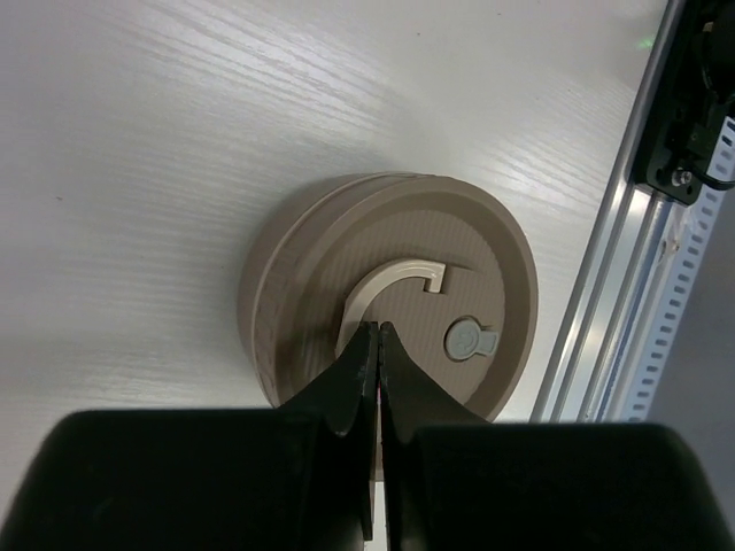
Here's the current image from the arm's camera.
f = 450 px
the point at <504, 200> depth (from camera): 249 mm
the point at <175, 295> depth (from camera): 179 mm
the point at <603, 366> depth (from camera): 329 mm
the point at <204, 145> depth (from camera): 171 mm
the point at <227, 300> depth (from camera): 189 mm
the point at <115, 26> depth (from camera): 150 mm
